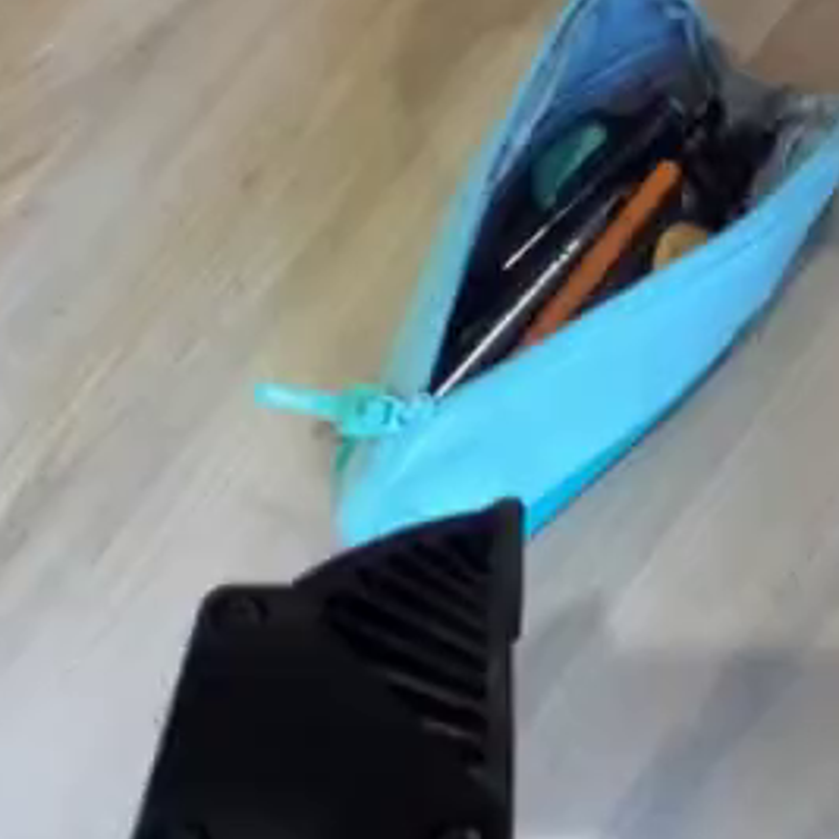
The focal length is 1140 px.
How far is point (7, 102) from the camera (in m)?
0.526
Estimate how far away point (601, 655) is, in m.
0.437
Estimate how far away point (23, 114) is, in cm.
52.4
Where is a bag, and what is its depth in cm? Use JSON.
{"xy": [542, 422], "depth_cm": 39.2}
